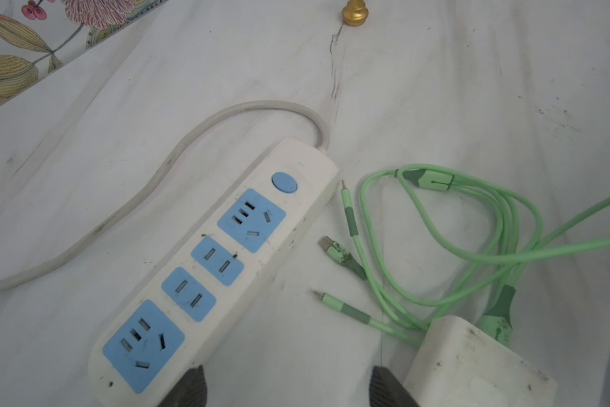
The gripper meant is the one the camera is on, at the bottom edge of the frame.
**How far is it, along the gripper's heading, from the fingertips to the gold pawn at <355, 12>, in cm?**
30.6 cm

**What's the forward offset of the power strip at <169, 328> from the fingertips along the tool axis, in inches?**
2.1 in

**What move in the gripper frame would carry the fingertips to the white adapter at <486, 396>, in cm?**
9.1 cm right, 3.6 cm down, 2.0 cm forward

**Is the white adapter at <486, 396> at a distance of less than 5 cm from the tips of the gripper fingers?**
no

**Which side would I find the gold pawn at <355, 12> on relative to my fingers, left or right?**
right

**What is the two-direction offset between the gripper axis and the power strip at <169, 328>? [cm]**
6.7 cm left, 3.1 cm down

